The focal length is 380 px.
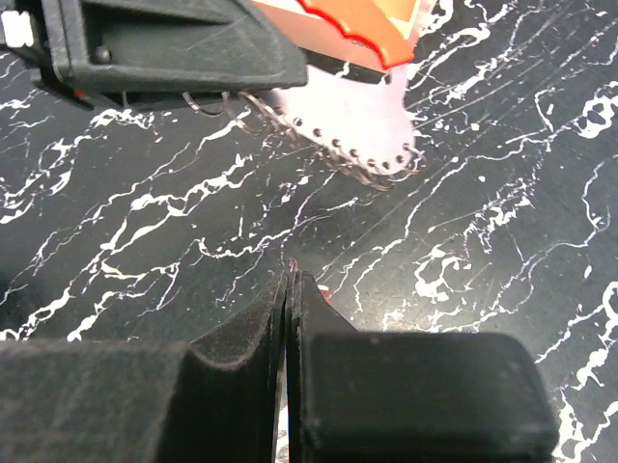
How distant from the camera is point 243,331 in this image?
0.278 feet

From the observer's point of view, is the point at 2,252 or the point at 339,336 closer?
the point at 339,336

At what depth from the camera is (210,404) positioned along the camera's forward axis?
0.046 m

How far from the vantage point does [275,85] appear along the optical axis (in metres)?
0.150

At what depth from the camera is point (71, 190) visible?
1.155ft

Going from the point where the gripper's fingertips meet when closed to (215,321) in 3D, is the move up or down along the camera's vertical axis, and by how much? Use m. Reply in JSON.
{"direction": "down", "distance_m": 0.052}

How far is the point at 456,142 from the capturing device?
32.1 centimetres

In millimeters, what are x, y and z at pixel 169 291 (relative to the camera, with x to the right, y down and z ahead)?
(-115, 47, 311)

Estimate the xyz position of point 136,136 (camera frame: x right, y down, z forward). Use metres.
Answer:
(-0.165, -0.094, 0.361)

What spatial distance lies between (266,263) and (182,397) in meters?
0.271

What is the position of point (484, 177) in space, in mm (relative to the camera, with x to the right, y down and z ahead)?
(142, -47, 308)

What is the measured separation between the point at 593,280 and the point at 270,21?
283 millimetres

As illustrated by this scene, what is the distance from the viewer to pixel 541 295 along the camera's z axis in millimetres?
277

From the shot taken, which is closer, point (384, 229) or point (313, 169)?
point (384, 229)

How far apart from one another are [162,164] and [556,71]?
36.1 cm

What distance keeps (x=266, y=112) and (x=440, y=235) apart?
7.51 inches

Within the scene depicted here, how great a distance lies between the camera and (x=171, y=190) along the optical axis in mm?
339

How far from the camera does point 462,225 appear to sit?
29.9cm

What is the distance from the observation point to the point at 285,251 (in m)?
0.310

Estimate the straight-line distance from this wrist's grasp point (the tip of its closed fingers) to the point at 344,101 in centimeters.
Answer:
8.7

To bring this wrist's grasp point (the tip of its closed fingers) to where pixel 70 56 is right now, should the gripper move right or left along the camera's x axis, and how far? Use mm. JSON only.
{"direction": "left", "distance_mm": 65}

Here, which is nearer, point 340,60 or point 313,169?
point 313,169

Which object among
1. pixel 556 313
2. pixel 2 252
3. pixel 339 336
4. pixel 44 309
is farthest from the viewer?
pixel 2 252

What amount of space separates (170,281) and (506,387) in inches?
12.31

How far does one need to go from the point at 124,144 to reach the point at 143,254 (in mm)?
115

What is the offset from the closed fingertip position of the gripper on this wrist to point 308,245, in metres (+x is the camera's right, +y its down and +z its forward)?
(0.007, -0.008, 0.159)

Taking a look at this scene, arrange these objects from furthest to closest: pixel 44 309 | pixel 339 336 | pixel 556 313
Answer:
pixel 44 309 > pixel 556 313 > pixel 339 336
